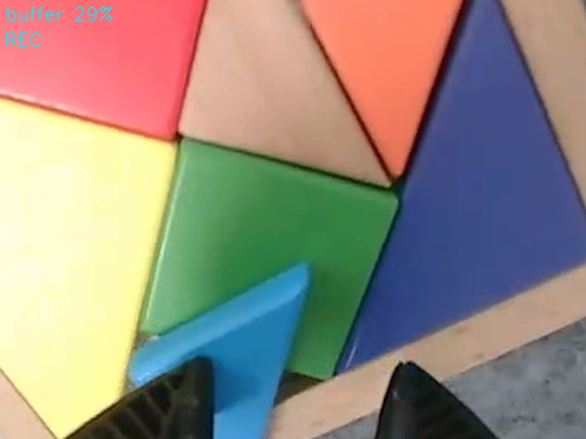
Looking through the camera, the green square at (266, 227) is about 4.7 inches away.
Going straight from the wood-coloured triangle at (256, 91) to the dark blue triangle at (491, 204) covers 1.6 inches.
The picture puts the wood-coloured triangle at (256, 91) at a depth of 4.4 inches.
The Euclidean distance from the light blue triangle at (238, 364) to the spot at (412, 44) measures 2.3 inches.
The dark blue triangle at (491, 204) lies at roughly 4.7 inches from the camera.
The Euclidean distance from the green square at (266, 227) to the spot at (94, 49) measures 1.5 inches.
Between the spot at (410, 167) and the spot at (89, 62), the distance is 2.0 inches.
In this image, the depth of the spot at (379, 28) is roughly 4.3 inches.
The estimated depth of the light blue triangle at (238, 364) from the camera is 4.8 inches.
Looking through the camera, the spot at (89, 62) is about 4.3 inches away.
